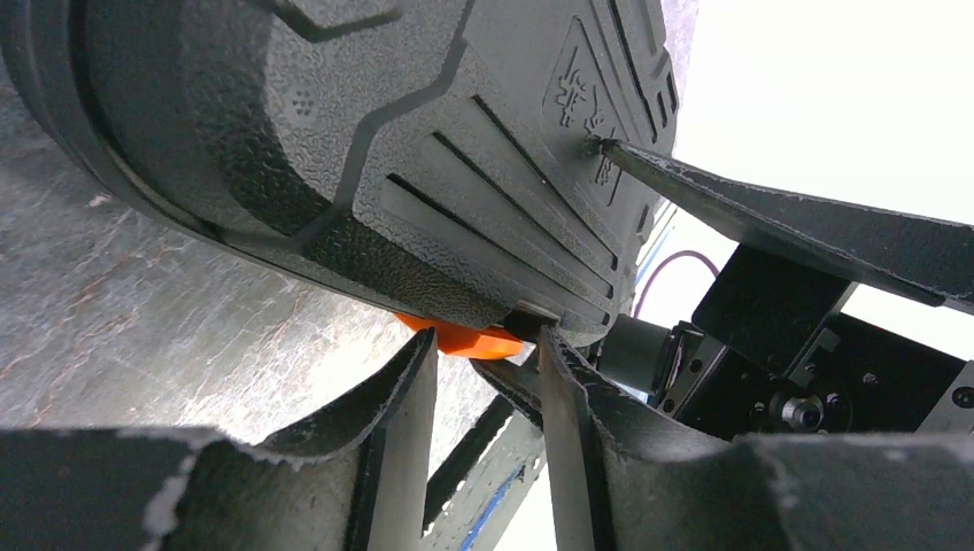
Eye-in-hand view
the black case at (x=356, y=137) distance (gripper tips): 8.4 cm
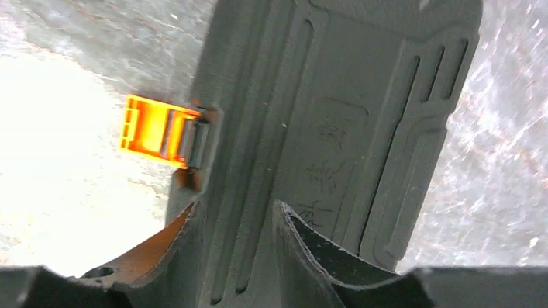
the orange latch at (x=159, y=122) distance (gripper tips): 9.3 cm
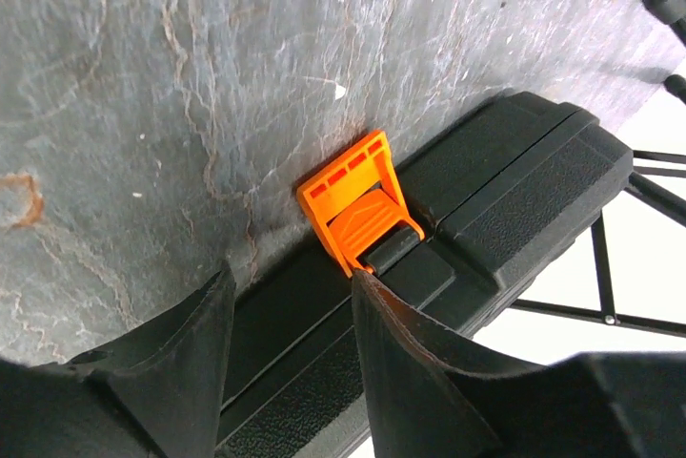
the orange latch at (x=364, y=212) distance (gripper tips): 3.8 cm
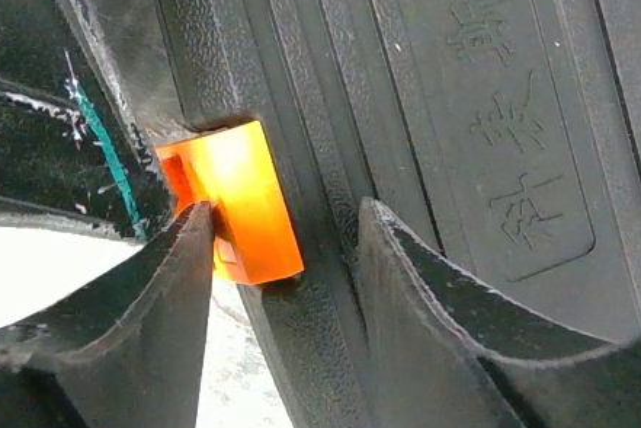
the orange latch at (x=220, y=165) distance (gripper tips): 2.0 cm
